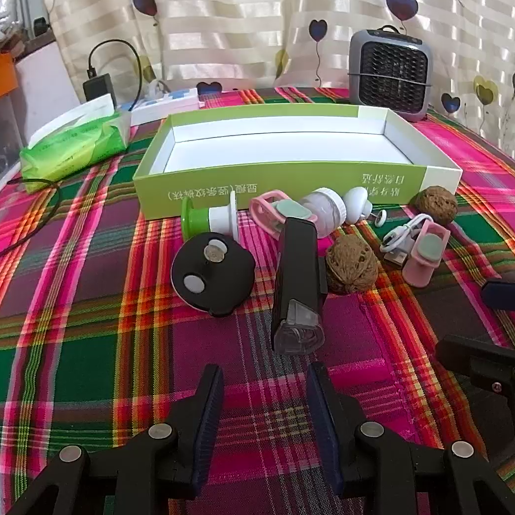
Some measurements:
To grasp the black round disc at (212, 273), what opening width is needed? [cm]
4.1
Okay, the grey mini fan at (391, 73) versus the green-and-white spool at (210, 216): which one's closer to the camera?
green-and-white spool
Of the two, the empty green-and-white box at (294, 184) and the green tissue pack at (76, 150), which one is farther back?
green tissue pack
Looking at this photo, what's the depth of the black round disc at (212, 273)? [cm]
14.6
